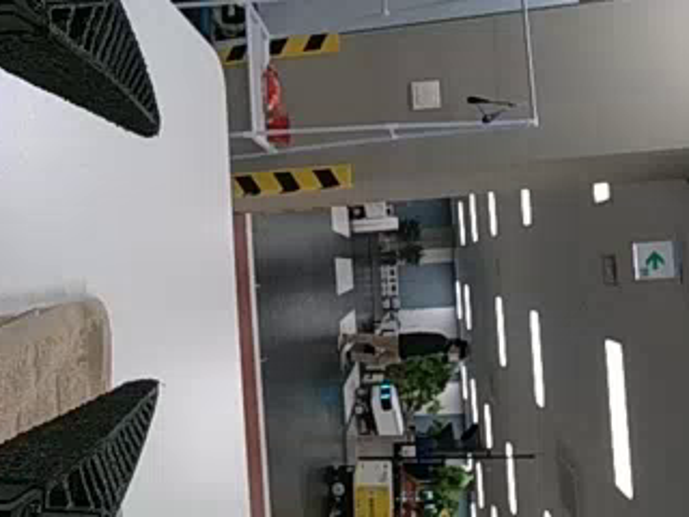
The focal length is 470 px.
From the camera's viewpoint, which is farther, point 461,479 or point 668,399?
point 461,479

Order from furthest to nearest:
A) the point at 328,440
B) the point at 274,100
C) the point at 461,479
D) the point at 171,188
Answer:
1. the point at 461,479
2. the point at 328,440
3. the point at 274,100
4. the point at 171,188

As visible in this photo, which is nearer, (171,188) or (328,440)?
(171,188)

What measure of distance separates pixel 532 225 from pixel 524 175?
4.082 m

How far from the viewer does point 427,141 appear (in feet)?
6.788

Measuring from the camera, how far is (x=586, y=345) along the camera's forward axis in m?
4.535

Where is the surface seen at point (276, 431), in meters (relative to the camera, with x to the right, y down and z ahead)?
(-0.522, 1.337, 3.596)

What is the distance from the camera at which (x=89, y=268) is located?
33.7cm

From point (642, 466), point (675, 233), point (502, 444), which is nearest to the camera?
point (675, 233)

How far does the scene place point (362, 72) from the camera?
2.128 meters

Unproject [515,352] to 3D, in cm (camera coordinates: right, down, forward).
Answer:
(274.1, 150.1, 744.3)

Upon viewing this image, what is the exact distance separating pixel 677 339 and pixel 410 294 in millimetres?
6648

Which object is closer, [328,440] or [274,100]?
[274,100]

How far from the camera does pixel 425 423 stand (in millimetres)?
8842

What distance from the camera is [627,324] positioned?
361.0 centimetres

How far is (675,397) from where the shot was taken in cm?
302.4

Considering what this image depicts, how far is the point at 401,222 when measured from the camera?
9.562 m

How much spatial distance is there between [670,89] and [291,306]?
3.210 metres

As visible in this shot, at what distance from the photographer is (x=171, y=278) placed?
44.6 cm

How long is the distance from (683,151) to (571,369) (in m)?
3.594

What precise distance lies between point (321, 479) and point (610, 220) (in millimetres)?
3732

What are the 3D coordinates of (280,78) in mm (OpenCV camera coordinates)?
(-297, -843, 2179)

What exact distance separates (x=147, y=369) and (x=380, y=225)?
28.859 feet
